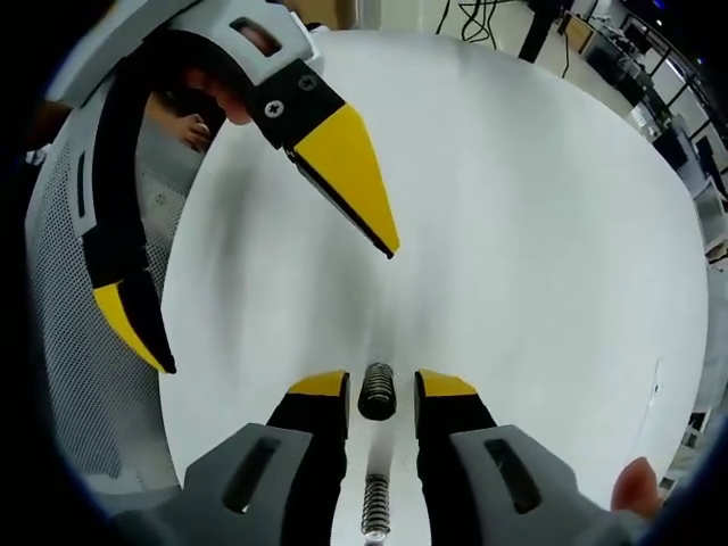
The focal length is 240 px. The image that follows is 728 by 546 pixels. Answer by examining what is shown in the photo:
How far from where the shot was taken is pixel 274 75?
0.068 m

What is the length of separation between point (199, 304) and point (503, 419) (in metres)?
0.233

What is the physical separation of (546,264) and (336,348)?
0.160 m

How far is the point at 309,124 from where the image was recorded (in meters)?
0.079

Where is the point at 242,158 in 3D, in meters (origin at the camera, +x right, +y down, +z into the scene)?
(-0.112, -0.097, 0.171)

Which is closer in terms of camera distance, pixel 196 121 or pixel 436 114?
pixel 436 114

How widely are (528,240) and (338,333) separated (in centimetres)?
14.8

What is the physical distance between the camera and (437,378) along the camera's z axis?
9.6 cm

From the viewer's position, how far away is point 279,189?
16.2cm

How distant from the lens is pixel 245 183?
16.5cm

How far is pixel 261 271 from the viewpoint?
0.150 metres

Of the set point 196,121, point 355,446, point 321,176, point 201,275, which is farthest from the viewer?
point 196,121

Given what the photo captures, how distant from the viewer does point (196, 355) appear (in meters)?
0.138

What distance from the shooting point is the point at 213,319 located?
143mm

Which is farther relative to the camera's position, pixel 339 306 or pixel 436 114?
pixel 436 114

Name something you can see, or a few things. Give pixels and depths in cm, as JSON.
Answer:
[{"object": "spring", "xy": [378, 391], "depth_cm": 9.1}]

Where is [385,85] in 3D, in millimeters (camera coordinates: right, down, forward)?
(12, -181, 186)

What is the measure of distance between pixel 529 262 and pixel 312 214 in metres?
0.157
